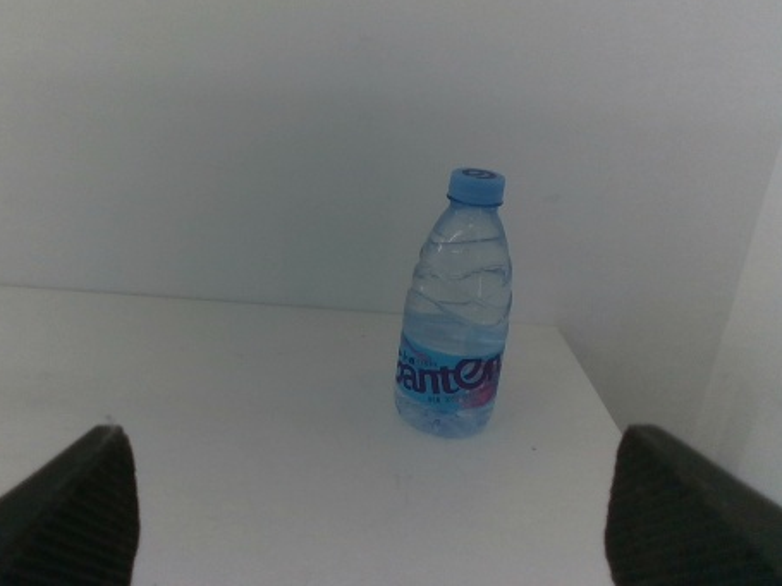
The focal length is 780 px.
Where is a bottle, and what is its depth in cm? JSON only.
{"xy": [461, 291], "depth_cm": 44.0}
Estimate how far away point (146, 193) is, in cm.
61.2
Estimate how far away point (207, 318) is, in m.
0.600
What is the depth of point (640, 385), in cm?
66.9
